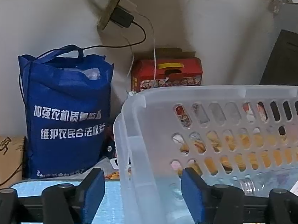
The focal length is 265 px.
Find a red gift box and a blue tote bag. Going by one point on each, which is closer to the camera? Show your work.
Red gift box: pixel (167, 72), depth ≈ 89.4 cm
Blue tote bag: pixel (68, 111), depth ≈ 67.1 cm
Depths: 67.1 < 89.4
Answer: blue tote bag
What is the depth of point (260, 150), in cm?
24.6
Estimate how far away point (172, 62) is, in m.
0.902
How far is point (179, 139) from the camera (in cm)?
22.6
